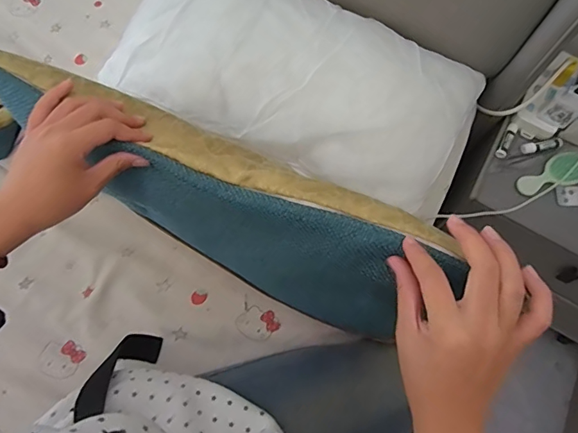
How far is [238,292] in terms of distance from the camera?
24.90 inches

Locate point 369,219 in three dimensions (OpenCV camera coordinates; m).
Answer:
(0.065, 0.001, 0.369)

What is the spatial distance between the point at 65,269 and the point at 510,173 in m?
0.692

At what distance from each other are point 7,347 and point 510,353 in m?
0.594

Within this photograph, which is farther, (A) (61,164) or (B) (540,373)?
(B) (540,373)

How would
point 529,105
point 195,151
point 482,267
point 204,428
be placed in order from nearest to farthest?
point 482,267 → point 195,151 → point 204,428 → point 529,105

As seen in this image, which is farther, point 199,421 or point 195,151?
point 199,421

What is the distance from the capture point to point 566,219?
721 millimetres

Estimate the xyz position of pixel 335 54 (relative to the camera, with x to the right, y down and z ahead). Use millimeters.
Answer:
(68, -235, 630)

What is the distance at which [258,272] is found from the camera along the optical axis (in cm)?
46.9

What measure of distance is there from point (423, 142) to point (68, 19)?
64.4 centimetres

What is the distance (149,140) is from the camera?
0.423 m

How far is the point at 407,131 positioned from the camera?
0.615m

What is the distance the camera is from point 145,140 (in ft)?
1.381

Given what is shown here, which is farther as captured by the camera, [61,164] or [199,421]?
[199,421]

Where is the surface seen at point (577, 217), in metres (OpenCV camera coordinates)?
(0.463, -0.001, 0.725)

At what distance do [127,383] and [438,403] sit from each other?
0.309 metres

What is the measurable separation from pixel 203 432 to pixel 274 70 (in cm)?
45.5

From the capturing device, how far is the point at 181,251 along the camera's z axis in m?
0.652

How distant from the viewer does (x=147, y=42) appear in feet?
2.190

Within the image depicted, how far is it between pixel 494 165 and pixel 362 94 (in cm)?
28.6

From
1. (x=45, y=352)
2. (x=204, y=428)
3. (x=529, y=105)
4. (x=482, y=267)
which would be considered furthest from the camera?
(x=529, y=105)

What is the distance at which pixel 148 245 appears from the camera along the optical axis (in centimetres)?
65.4
